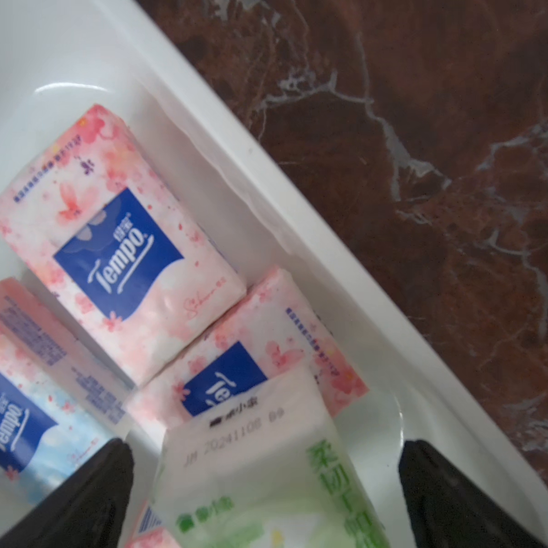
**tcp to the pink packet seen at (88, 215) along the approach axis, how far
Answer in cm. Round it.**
3 centimetres

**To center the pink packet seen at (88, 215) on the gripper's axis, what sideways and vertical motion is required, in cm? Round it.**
left: 6 centimetres, up: 6 centimetres

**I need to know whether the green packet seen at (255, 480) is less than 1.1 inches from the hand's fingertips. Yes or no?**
yes

